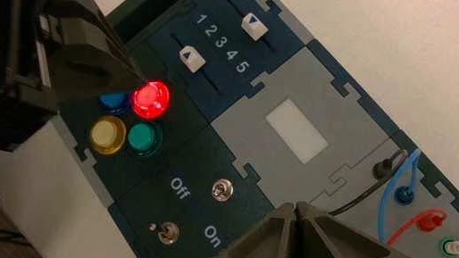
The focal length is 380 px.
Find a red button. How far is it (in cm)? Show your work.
Location: (152, 96)
Endpoints: (151, 81), (151, 119)
Size in pixels = 119 − 81 = 38 px
Actual size ≈ 3.1 cm
Depth = focal length × actual size / size in pixels = 380 × 3.1 / 38 = 31.0 cm
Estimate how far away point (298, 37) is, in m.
0.310
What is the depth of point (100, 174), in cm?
31.6
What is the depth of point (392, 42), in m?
0.308
